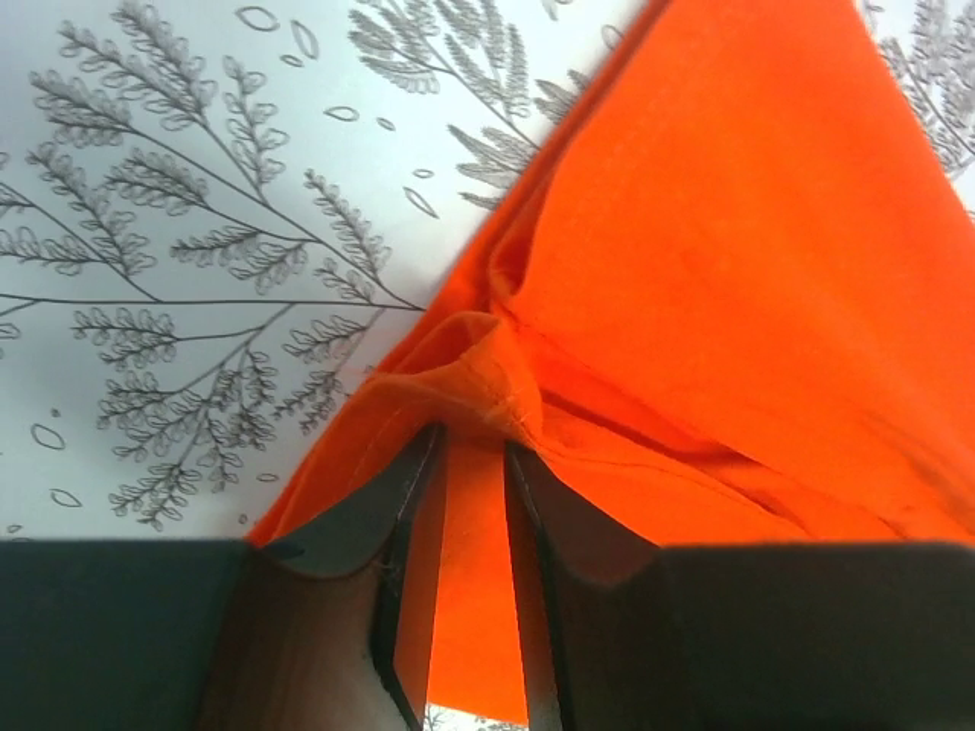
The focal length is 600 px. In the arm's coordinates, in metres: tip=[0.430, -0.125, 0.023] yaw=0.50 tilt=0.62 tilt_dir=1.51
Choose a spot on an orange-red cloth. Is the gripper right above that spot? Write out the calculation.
Orange-red cloth: pixel (712, 305)
Spot straight below the gripper: (469, 443)
Offset right in the picture ≈ 0.072 m
Offset up in the picture ≈ 0.029 m
Picture right, in the arm's axes = (cos(yaw), sin(yaw)) = (cos(0.50), sin(0.50)) = (0.878, 0.479)
Picture up, in the arm's axes = (-sin(yaw), cos(yaw)) = (-0.479, 0.878)
Move = offset right * picture right + offset up * picture up = 0.072 * (0.878, 0.479) + 0.029 * (-0.479, 0.878) = (0.049, 0.060) m
Target = tip + move = (0.430, -0.125) + (0.049, 0.060) = (0.479, -0.065) m
Length of the move = sqrt(0.049^2 + 0.060^2) = 0.077 m
Lined up (within 0.02 m)? 0.077 >= 0.02, so no
